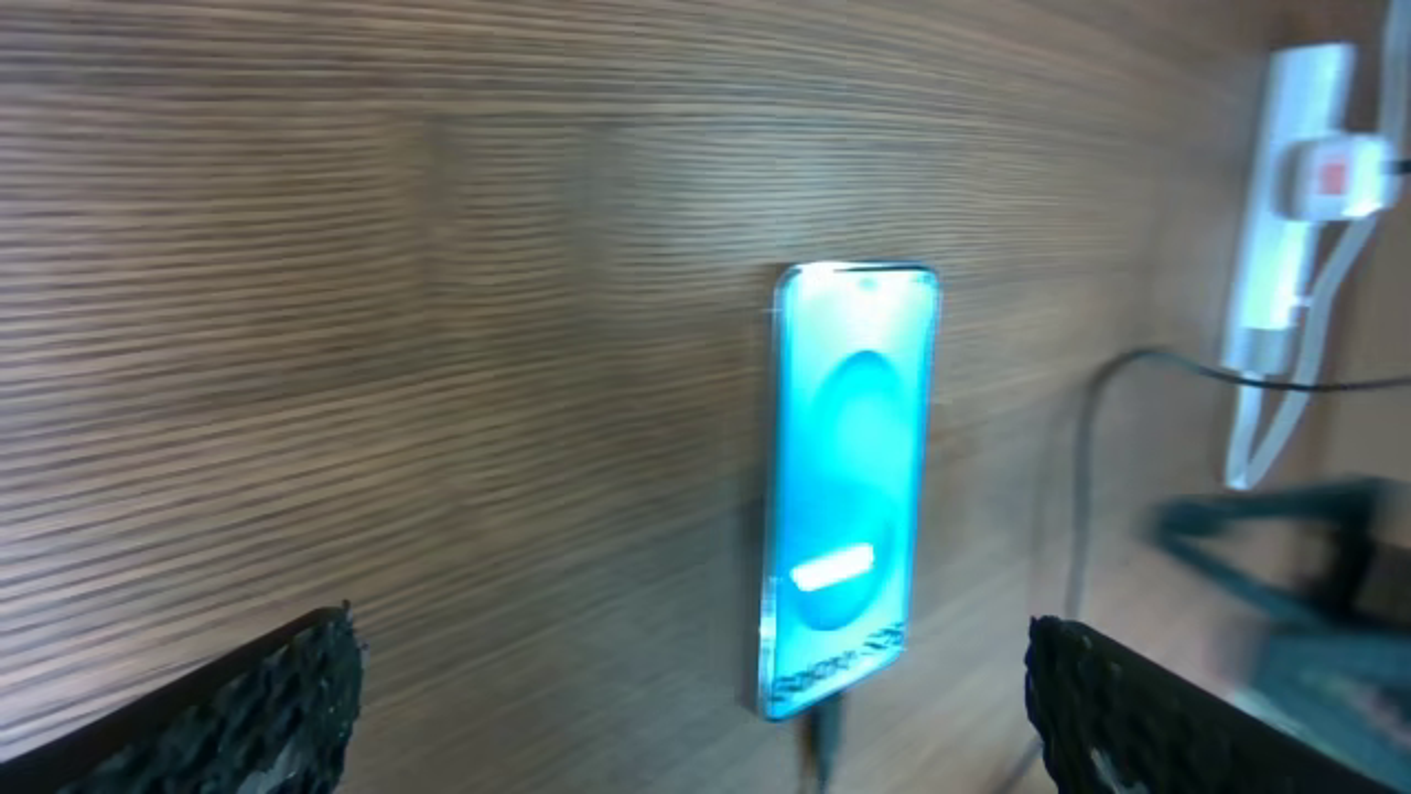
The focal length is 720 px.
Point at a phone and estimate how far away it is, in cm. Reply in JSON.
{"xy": [854, 309], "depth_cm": 21.0}
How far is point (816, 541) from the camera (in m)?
0.22
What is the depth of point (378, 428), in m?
0.14
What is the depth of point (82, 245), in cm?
10.9
